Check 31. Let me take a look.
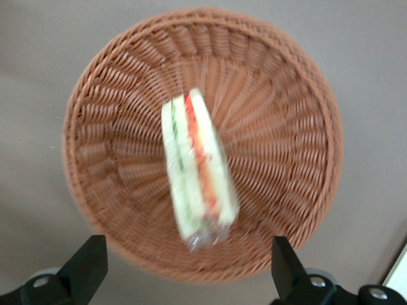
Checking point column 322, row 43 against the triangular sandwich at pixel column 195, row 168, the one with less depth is the triangular sandwich at pixel column 195, row 168.
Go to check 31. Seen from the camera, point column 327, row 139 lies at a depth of 27.8 centimeters.
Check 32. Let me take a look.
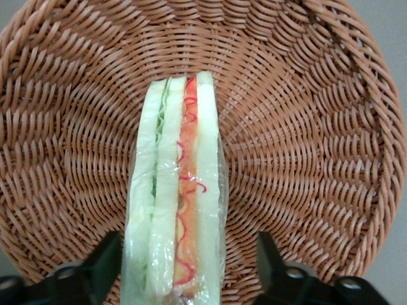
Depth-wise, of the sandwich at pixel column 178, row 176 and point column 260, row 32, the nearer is the sandwich at pixel column 178, row 176.
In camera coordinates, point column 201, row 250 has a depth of 13.7 centimeters.
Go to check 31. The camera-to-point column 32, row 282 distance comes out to 10.5 centimeters.
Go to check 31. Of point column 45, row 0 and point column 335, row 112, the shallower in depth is point column 335, row 112.
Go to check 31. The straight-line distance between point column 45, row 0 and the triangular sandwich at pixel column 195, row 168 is 26.7 centimeters.
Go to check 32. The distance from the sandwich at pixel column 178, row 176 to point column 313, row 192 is 13.5 centimeters.
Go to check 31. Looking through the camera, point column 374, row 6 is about 30.3 centimeters away.
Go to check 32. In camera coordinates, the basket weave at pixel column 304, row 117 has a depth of 21.9 centimeters.
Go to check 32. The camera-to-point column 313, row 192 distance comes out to 23.1 centimeters.
